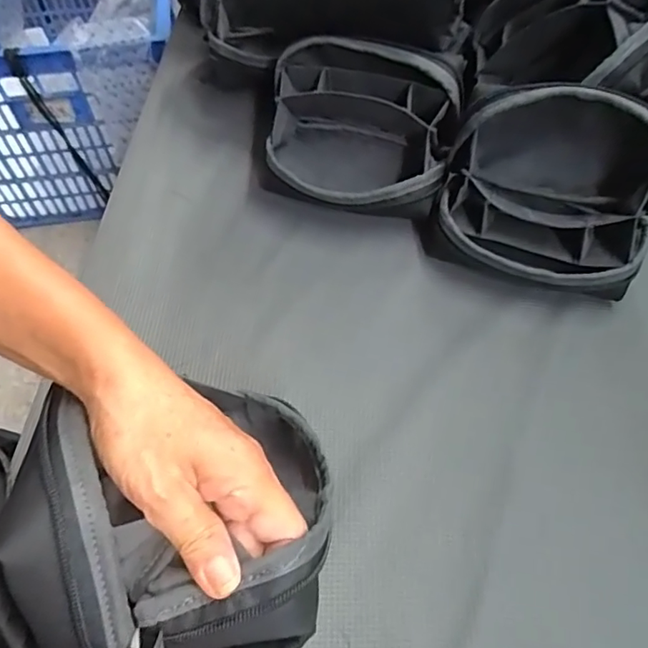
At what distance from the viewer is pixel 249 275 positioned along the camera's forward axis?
475 millimetres

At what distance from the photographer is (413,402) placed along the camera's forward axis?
39.7 centimetres

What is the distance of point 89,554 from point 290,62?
451 millimetres

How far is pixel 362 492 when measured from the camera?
35.9 cm

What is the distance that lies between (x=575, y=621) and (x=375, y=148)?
41.9cm

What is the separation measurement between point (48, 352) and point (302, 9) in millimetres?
432

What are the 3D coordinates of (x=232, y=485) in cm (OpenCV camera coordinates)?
(-3.7, 6.7, 22.5)

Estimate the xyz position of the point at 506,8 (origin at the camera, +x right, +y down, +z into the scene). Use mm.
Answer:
(173, -298, 520)

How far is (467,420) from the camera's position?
385mm

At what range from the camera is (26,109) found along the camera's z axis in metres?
1.522

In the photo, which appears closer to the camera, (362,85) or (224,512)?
(224,512)

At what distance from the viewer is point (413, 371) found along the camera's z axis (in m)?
0.410

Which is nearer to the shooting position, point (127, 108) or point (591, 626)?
point (591, 626)

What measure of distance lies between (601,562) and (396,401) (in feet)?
0.540

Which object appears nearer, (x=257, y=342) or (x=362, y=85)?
(x=257, y=342)

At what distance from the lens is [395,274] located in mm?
473

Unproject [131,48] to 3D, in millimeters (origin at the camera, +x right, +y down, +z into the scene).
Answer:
(-477, -684, 1408)

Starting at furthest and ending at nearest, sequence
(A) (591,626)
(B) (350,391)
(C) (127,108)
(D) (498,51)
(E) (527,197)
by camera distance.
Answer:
(C) (127,108), (D) (498,51), (E) (527,197), (B) (350,391), (A) (591,626)

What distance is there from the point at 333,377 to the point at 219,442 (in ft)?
0.634

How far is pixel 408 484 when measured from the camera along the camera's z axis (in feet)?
1.184

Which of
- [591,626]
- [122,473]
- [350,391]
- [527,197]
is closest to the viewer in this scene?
[122,473]

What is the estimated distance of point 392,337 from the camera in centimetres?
42.8

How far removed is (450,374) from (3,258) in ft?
0.967
